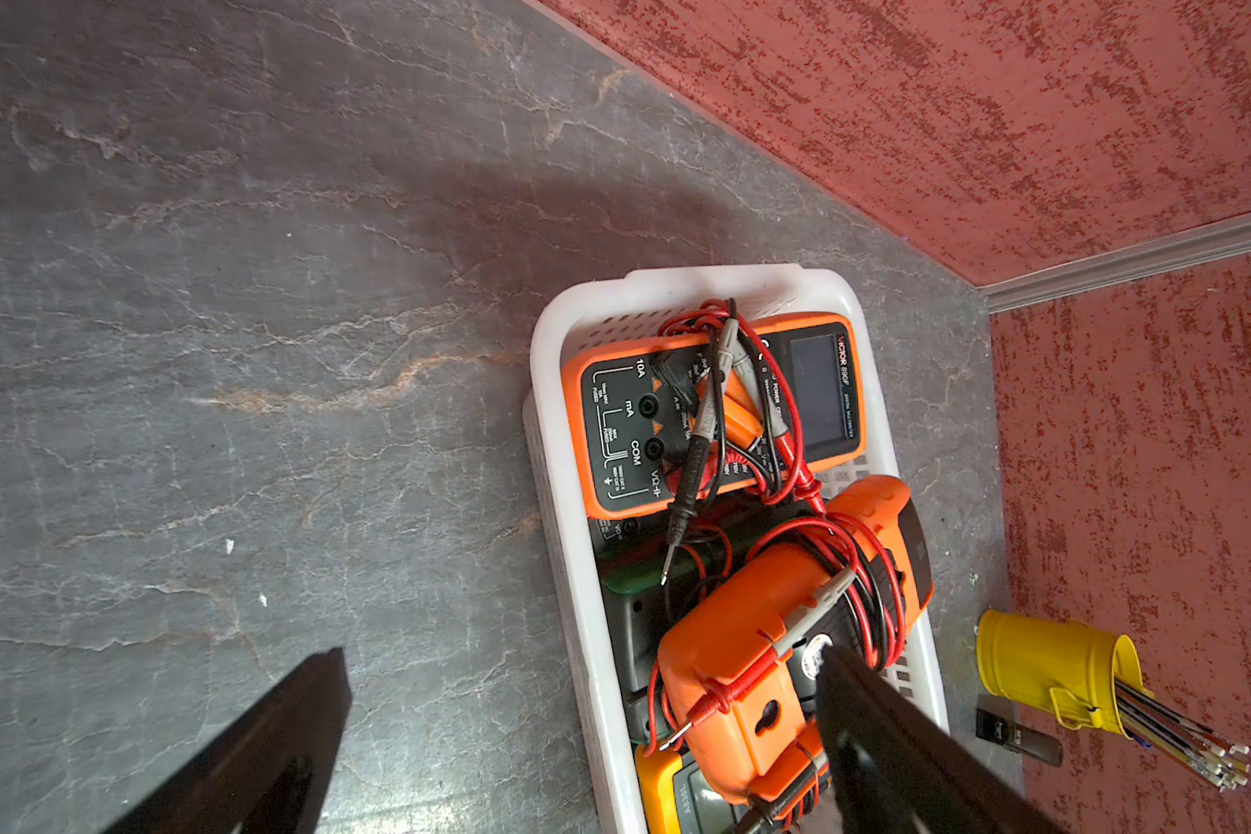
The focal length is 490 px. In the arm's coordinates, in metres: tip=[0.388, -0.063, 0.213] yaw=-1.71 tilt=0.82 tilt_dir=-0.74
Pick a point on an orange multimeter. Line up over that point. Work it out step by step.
Orange multimeter: pixel (628, 382)
Going straight down, the gripper lands at: (388, 559)
Error right in the image ≈ 0.080 m
Error up in the image ≈ 0.080 m
Image right, in the arm's axes = (cos(yaw), sin(yaw)) = (cos(-1.71), sin(-1.71)) = (-0.139, -0.990)
Image up, in the arm's axes = (-sin(yaw), cos(yaw)) = (0.990, -0.139)
Move = error right × image right + error up × image up = 0.080 × (-0.139, -0.990) + 0.080 × (0.990, -0.139) = (0.068, -0.090) m
Goal = tip + move = (0.388, -0.063) + (0.068, -0.090) = (0.456, -0.153) m
Distance to move = √(0.068² + (-0.090)²) = 0.113 m
Lined up before moving (within 0.02 m)? 0.113 ≥ 0.02, so no
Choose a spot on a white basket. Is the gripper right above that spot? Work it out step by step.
White basket: pixel (599, 313)
Going straight down, the gripper lands at: (388, 559)
Error right in the image ≈ 0.069 m
Error up in the image ≈ 0.111 m
Image right, in the arm's axes = (cos(yaw), sin(yaw)) = (cos(-1.71), sin(-1.71)) = (-0.139, -0.990)
Image up, in the arm's axes = (-sin(yaw), cos(yaw)) = (0.990, -0.139)
Move = error right × image right + error up × image up = 0.069 × (-0.139, -0.990) + 0.111 × (0.990, -0.139) = (0.100, -0.084) m
Goal = tip + move = (0.388, -0.063) + (0.100, -0.084) = (0.488, -0.147) m
Distance to move = √(0.100² + (-0.084)²) = 0.131 m
Lined up (within 0.02 m)? 0.131 ≥ 0.02, so no
